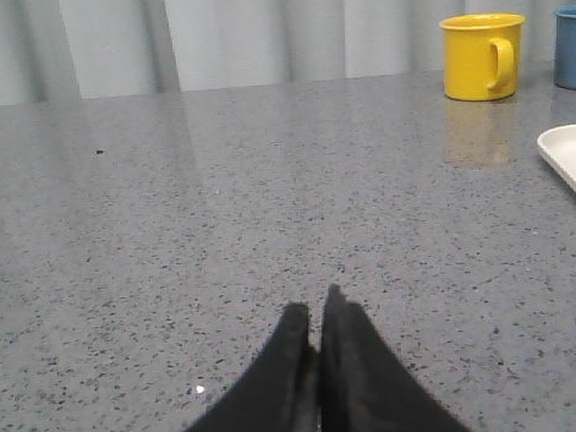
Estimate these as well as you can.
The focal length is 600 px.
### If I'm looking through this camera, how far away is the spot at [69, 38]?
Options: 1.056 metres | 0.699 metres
0.699 metres

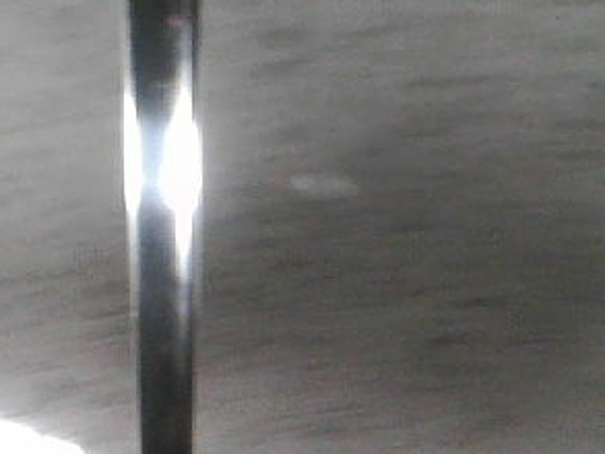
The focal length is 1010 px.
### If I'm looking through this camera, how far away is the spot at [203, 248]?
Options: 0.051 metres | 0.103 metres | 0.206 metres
0.206 metres

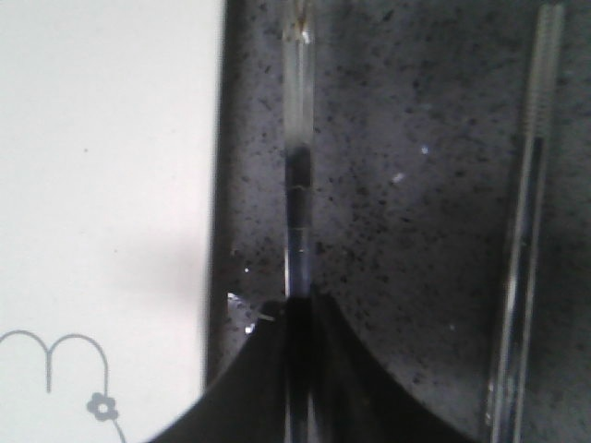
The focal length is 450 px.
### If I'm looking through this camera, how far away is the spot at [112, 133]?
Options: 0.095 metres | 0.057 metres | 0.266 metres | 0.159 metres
0.159 metres

